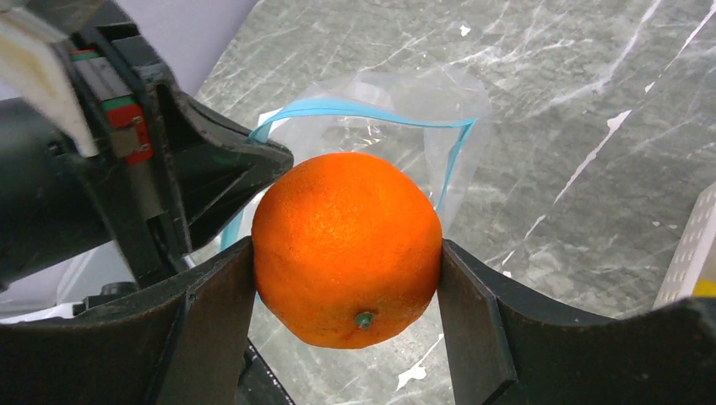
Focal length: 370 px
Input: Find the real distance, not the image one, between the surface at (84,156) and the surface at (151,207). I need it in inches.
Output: roughly 1.2 in
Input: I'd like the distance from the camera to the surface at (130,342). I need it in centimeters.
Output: roughly 6.5 cm
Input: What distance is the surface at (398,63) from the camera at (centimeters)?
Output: roughly 42.2 cm
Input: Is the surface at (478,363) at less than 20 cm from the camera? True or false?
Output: true
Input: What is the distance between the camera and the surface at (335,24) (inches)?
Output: roughly 18.7 in
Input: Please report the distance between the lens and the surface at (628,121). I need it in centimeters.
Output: roughly 31.2 cm
